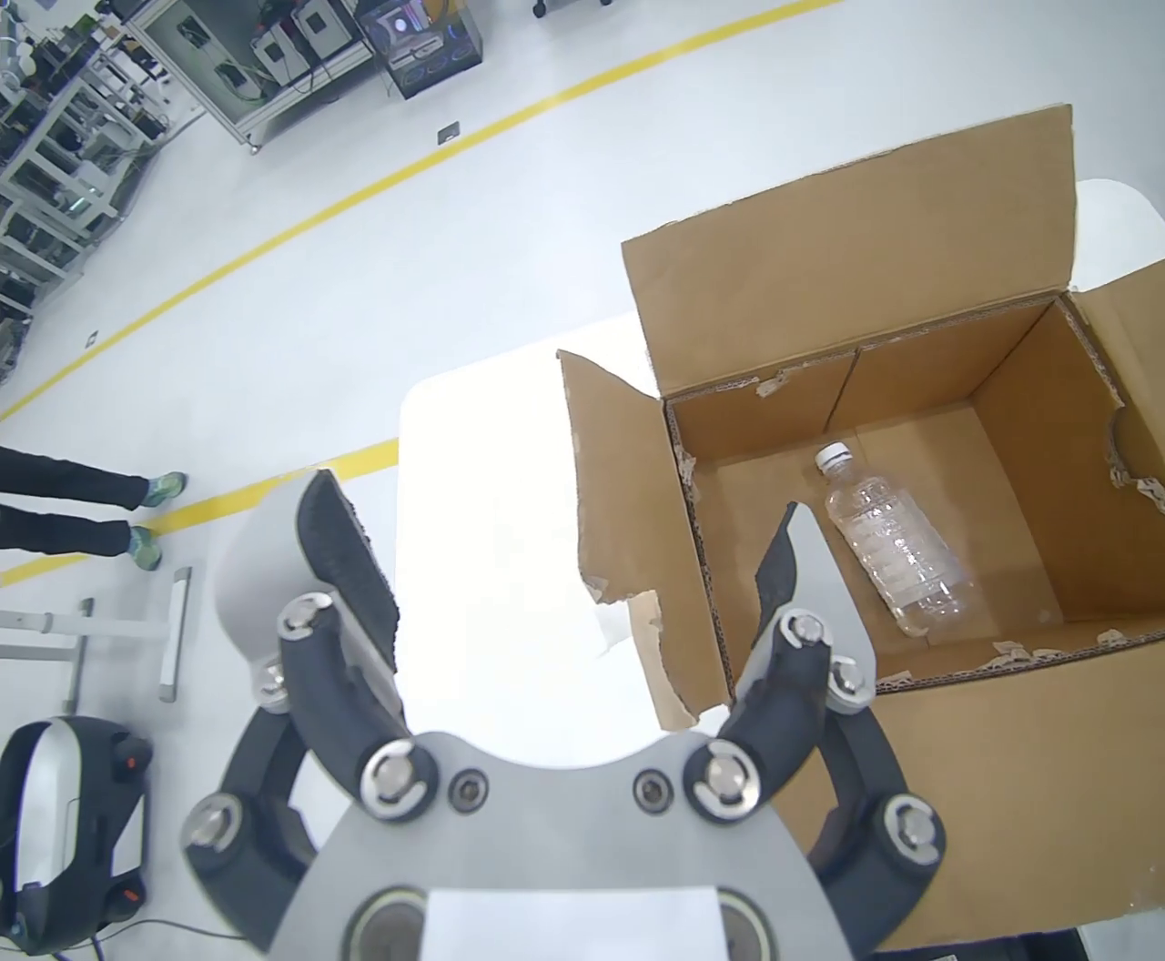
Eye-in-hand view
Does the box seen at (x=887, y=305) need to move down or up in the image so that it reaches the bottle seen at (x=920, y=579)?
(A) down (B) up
(A) down
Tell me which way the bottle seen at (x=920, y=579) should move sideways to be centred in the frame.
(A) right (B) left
(B) left
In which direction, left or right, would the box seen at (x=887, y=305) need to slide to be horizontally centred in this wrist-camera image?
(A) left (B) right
(A) left
